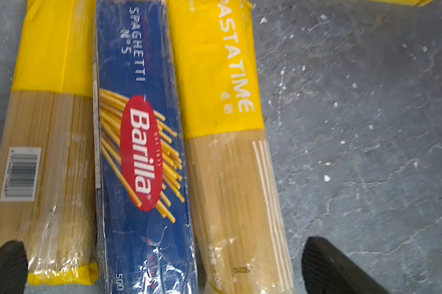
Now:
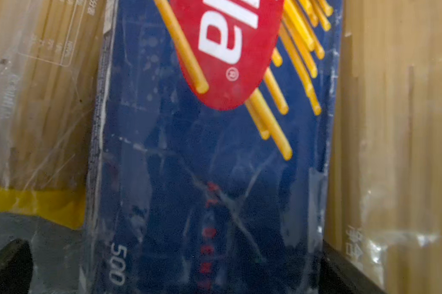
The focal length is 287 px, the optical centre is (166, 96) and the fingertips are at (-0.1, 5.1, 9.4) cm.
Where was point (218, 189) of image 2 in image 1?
[150, 240]
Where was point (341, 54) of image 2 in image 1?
[189, 175]
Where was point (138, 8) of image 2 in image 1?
[111, 179]
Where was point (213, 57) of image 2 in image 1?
[141, 192]
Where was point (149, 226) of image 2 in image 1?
[128, 262]
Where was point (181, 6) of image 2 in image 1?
[127, 176]
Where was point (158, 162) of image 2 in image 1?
[129, 236]
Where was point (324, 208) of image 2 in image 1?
[192, 238]
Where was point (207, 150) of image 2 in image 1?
[145, 227]
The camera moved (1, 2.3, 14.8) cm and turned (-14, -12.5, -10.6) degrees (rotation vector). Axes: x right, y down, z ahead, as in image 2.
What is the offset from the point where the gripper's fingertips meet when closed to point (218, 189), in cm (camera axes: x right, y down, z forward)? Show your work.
Match in image 1: (150, 240)
Lens distortion: small, but non-square pixels can throw off triangulation
Depth by eye: about 7.5 cm
Right of the camera: about 1.4 cm
Down from the camera: about 2.2 cm
Offset = (right, down, depth) - fingertips = (1.4, 2.2, 7.5) - (-0.1, 5.1, 9.4) = (1.5, -2.9, -1.9) cm
Between the fingers? no
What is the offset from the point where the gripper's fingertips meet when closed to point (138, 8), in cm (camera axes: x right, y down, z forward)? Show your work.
Match in image 1: (111, 179)
Lens distortion: small, but non-square pixels can throw off triangulation
Depth by eye: about 7.8 cm
Right of the camera = (x - centre x) * depth / focal length = (138 - 166) * 7.8 / 287 = -0.8 cm
Down from the camera = (y - centre y) * depth / focal length = (8 - 96) * 7.8 / 287 = -2.4 cm
Offset = (right, down, depth) - fingertips = (-0.8, -2.4, 7.8) - (-0.1, 5.1, 9.4) = (-0.7, -7.5, -1.6) cm
Between the fingers? no
